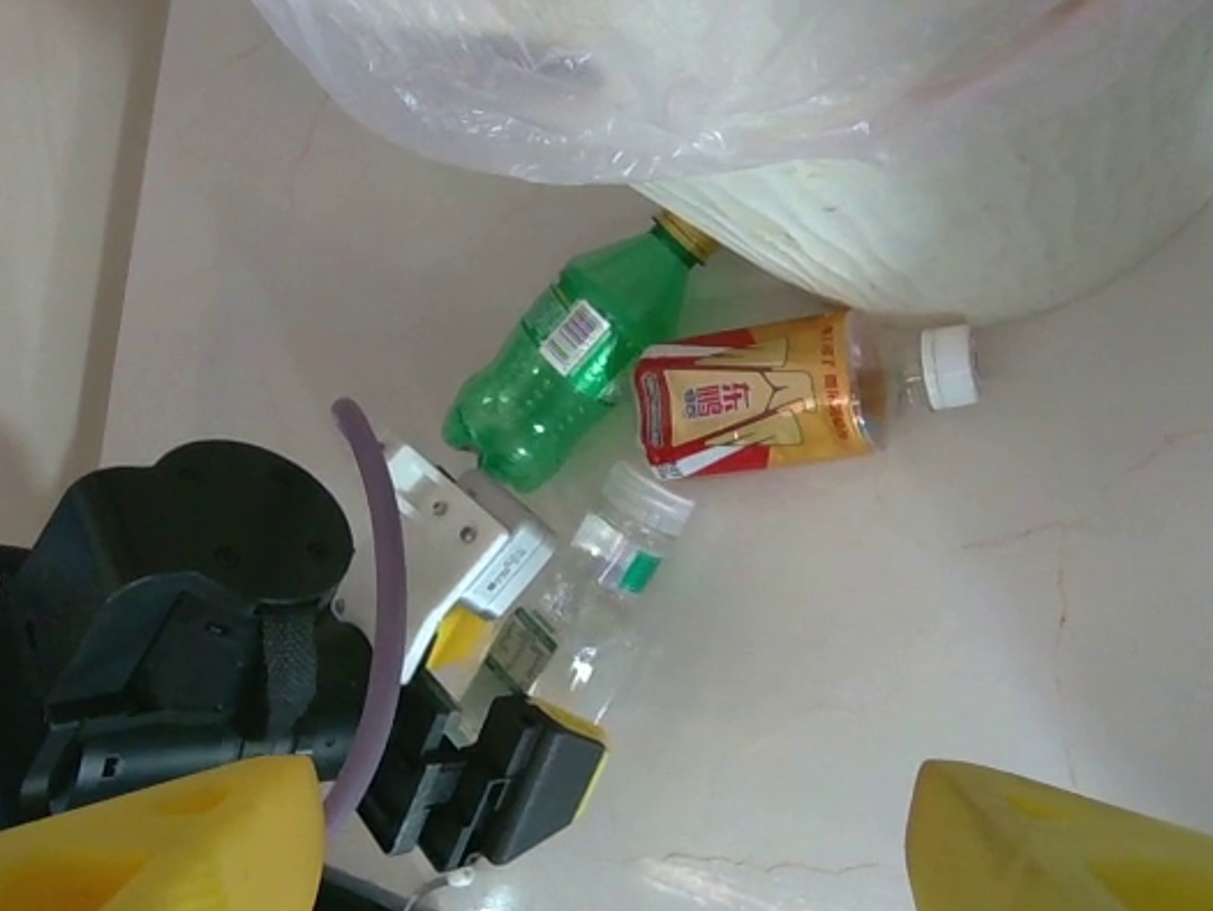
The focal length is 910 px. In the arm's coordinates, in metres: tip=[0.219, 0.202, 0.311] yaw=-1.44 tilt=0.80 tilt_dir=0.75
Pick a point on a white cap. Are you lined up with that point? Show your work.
White cap: pixel (950, 364)
Where the gripper would land, going straight down: (1008, 673)
Offset right in the image ≈ -0.008 m
Offset up in the image ≈ 0.112 m
Image right, in the arm's axes = (cos(yaw), sin(yaw)) = (cos(-1.44), sin(-1.44)) = (0.130, -0.991)
Image up, in the arm's axes = (-sin(yaw), cos(yaw)) = (0.991, 0.130)
Move = offset right * image right + offset up * image up = -0.008 * (0.130, -0.991) + 0.112 * (0.991, 0.130) = (0.110, 0.022) m
Target = tip + move = (0.219, 0.202) + (0.110, 0.022) = (0.329, 0.224) m
Length of the move = sqrt(0.110^2 + 0.022^2) = 0.112 m
Lined up (within 0.02 m)? 0.112 >= 0.02, so no
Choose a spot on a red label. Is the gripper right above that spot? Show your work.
Red label: pixel (758, 398)
Where the gripper would land, going straight down: (1008, 673)
Offset right in the image ≈ -0.076 m
Offset up in the image ≈ 0.104 m
Image right, in the arm's axes = (cos(yaw), sin(yaw)) = (cos(-1.44), sin(-1.44)) = (0.130, -0.991)
Image up, in the arm's axes = (-sin(yaw), cos(yaw)) = (0.991, 0.130)
Move = offset right * image right + offset up * image up = -0.076 * (0.130, -0.991) + 0.104 * (0.991, 0.130) = (0.093, 0.089) m
Target = tip + move = (0.219, 0.202) + (0.093, 0.089) = (0.312, 0.291) m
Length of the move = sqrt(0.093^2 + 0.089^2) = 0.129 m
Lined up (within 0.02 m)? 0.129 >= 0.02, so no
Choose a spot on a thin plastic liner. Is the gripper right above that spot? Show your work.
Thin plastic liner: pixel (631, 52)
Where the gripper would land, going straight down: (1008, 673)
Offset right in the image ≈ -0.014 m
Offset up in the image ≈ 0.106 m
Image right, in the arm's axes = (cos(yaw), sin(yaw)) = (cos(-1.44), sin(-1.44)) = (0.130, -0.991)
Image up, in the arm's axes = (-sin(yaw), cos(yaw)) = (0.991, 0.130)
Move = offset right * image right + offset up * image up = -0.014 * (0.130, -0.991) + 0.106 * (0.991, 0.130) = (0.103, 0.028) m
Target = tip + move = (0.219, 0.202) + (0.103, 0.028) = (0.322, 0.230) m
Length of the move = sqrt(0.103^2 + 0.028^2) = 0.107 m
Lined up (within 0.02 m)? 0.107 >= 0.02, so no
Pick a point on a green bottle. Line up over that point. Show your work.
Green bottle: pixel (546, 371)
Where the gripper would land, going straight down: (1008, 673)
Offset right in the image ≈ -0.175 m
Offset up in the image ≈ 0.128 m
Image right, in the arm's axes = (cos(yaw), sin(yaw)) = (cos(-1.44), sin(-1.44)) = (0.130, -0.991)
Image up, in the arm's axes = (-sin(yaw), cos(yaw)) = (0.991, 0.130)
Move = offset right * image right + offset up * image up = -0.175 * (0.130, -0.991) + 0.128 * (0.991, 0.130) = (0.104, 0.190) m
Target = tip + move = (0.219, 0.202) + (0.104, 0.190) = (0.323, 0.392) m
Length of the move = sqrt(0.104^2 + 0.190^2) = 0.217 m
Lined up already (within 0.02 m)? 0.217 >= 0.02, so no
